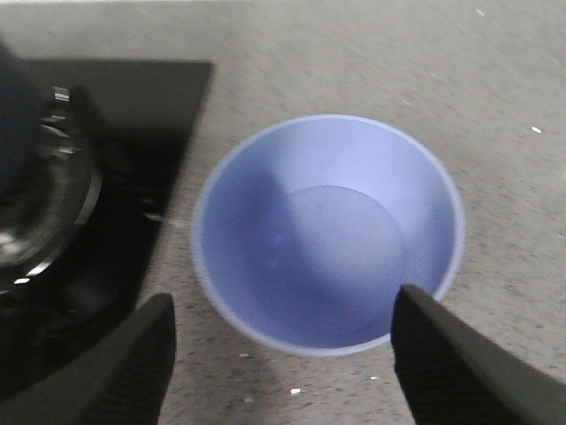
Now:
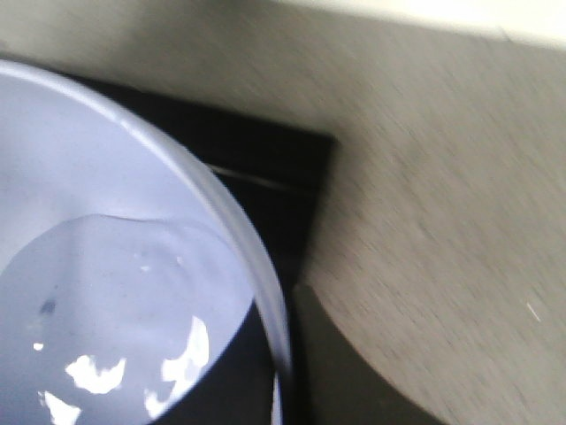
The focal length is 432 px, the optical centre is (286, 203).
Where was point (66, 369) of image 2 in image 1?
out of view
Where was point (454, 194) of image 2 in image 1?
[298, 79]
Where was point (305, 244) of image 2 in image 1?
[180, 132]
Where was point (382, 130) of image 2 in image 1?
[237, 51]
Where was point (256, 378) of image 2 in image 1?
on the gripper
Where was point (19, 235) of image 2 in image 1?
out of view
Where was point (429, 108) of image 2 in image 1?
[271, 33]
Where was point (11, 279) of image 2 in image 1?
out of view
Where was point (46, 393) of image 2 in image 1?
out of view
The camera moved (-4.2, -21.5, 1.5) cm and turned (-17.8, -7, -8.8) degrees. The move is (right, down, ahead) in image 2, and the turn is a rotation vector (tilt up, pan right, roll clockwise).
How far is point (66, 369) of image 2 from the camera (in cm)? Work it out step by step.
Match in image 1: out of view, so can't triangulate
Estimated depth ≈ 14.8 cm
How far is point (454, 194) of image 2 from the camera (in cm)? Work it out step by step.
Match in image 1: (298, 79)
Lens distortion: small
Corrected for the turn = (298, 79) rotated by (17.8, 7, 8.8) degrees = (391, -81)
Shift in y = -81 - 194 = -275 px
Pixels from centre = -81 - 203 = -284 px
Depth = (focal length * move down - pixels from centre * move ahead) / shift = (432 * (-21.5) - (-284) * 1.5) / (-275) = (-9288 - (-426)) / (-275) = -8862 / (-275) = 32.2 cm
